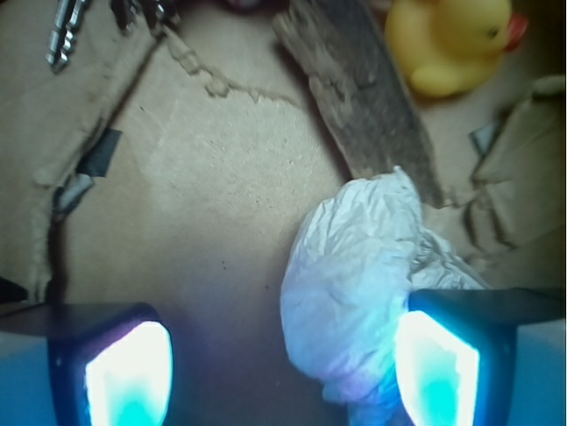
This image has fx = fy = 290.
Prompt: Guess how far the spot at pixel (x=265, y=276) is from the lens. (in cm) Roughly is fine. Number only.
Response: 8

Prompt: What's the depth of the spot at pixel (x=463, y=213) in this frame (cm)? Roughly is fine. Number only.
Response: 8

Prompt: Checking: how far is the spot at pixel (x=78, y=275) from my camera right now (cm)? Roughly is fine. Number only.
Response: 8

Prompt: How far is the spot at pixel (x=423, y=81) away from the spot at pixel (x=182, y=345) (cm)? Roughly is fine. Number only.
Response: 10

